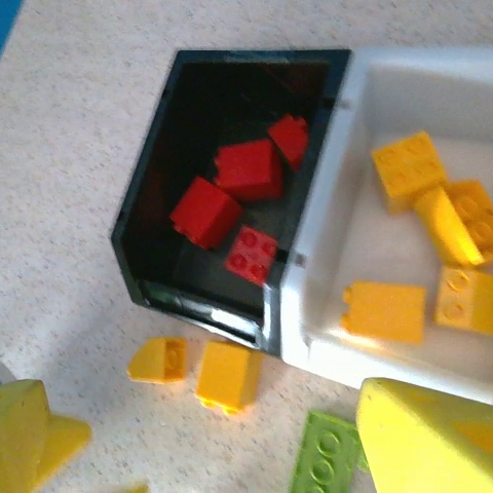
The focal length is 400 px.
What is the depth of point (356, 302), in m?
0.23
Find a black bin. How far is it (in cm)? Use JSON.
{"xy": [220, 98], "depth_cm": 30.5}
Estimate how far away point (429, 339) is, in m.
0.24
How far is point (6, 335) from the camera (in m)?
0.40
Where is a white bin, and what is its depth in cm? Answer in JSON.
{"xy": [410, 257], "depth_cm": 25.4}
